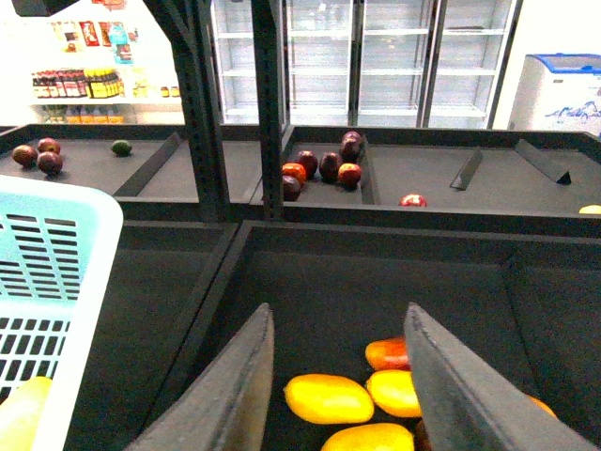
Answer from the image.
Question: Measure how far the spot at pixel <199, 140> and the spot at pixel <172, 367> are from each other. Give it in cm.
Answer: about 48.4 cm

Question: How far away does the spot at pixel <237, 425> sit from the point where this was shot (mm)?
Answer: about 70 mm

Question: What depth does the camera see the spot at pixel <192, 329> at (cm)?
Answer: about 59.0 cm

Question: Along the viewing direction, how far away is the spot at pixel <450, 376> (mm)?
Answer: about 73 mm

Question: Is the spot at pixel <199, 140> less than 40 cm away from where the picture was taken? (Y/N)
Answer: N

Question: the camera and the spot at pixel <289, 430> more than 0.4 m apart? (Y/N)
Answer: Y

